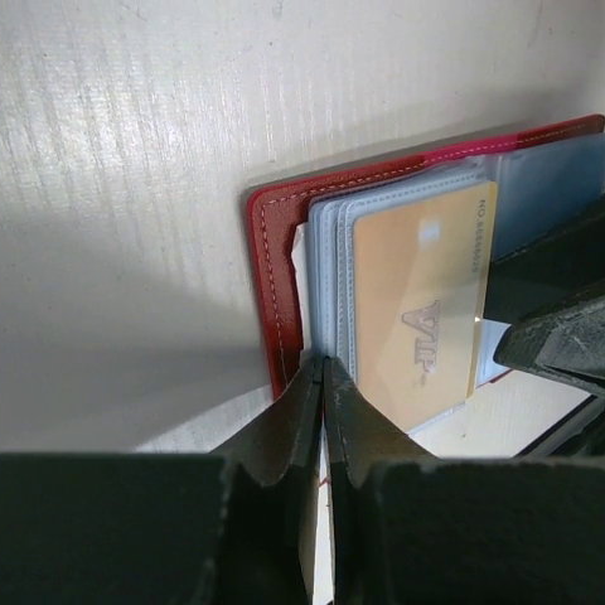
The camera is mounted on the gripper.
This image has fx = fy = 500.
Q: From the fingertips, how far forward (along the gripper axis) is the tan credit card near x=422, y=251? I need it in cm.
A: 2.6 cm from the fingertips.
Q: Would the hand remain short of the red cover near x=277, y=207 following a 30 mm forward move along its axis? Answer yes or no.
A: no
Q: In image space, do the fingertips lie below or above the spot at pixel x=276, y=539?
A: The fingertips appear above the spot at pixel x=276, y=539 in the 2D image.
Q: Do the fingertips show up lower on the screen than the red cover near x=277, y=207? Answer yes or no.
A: Yes.
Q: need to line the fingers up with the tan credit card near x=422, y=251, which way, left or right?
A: Confirmed: right.
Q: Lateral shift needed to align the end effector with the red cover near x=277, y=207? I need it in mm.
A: 11 mm to the left or so.
